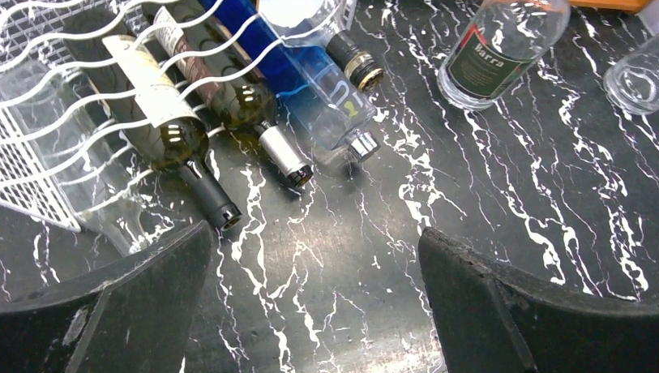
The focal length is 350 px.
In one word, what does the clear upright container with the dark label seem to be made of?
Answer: Glass
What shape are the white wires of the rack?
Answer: They are wavy, curving up and down along their length.
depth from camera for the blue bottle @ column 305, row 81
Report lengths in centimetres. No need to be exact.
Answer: 39 cm.
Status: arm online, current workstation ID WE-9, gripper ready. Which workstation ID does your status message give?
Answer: Workstation WE-9
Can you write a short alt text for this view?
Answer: Several bottles lie in a white wire rack on a black marble-patterned surface, with two gripper fingers in the foreground.
